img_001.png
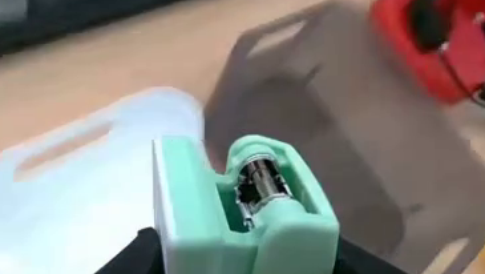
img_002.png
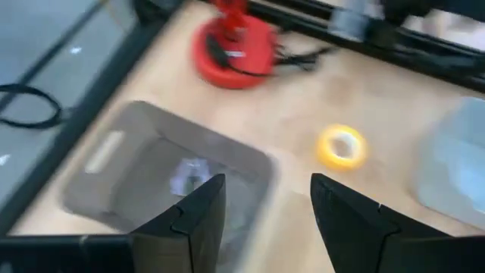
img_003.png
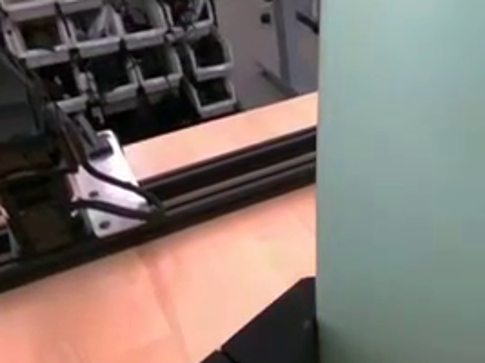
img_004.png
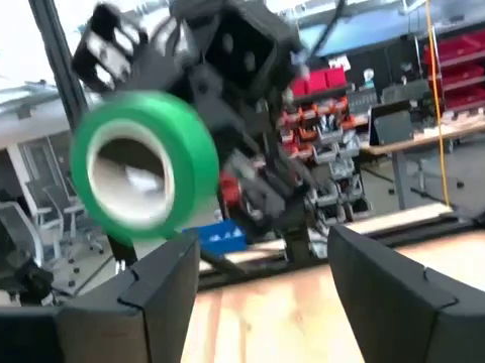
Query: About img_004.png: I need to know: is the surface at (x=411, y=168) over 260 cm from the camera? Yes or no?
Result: Yes
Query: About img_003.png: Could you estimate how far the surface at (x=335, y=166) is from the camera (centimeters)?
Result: 7.6 cm
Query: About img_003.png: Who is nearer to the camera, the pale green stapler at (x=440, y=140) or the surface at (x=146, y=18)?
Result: The pale green stapler at (x=440, y=140)
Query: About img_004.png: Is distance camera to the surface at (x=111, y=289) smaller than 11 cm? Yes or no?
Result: Yes
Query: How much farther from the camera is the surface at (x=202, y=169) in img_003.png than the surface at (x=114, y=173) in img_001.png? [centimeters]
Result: 32.3 cm
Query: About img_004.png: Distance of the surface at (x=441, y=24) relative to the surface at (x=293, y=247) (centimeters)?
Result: 526.0 cm
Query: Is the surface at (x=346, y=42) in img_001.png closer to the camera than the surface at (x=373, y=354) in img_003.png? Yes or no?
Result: No
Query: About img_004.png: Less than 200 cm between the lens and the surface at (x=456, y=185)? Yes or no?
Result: No
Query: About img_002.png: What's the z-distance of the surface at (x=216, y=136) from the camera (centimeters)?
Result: 29.0 cm
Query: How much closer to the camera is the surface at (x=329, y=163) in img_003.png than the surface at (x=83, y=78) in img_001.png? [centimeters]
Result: 22.5 cm
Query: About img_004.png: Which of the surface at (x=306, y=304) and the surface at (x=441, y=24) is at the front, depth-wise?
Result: The surface at (x=306, y=304)
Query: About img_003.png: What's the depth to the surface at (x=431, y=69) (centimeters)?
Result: 6.7 cm
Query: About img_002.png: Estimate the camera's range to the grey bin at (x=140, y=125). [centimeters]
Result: 31.1 cm
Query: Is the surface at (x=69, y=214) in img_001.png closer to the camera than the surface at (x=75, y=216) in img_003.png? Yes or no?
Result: Yes
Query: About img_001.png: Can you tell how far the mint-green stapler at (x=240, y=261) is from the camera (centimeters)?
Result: 8.1 cm
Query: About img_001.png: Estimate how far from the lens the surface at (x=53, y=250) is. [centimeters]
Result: 24.1 cm
